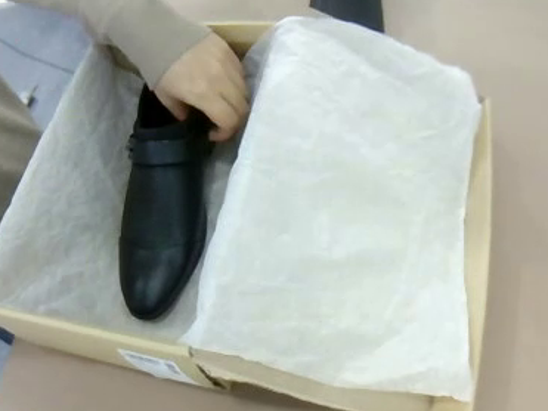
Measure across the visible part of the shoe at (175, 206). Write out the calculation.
True size ≈ 7.7 cm
Edge pixels: (125, 201), (204, 209)
Size in pixels = sqrt((204 - 125)^2 + (209 - 201)^2) = 79 px
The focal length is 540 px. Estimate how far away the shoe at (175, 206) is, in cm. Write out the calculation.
Distance = focal length * true size / size in pixels = 540 * 7.7 / 79 = 52.6 cm
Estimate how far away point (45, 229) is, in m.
0.50
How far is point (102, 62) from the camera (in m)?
0.55
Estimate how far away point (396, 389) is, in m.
0.39
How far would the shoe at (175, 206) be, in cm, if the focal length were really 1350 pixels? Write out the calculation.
Distance = focal length * true size / size in pixels = 1350 * 7.7 / 79 = 131.6 cm
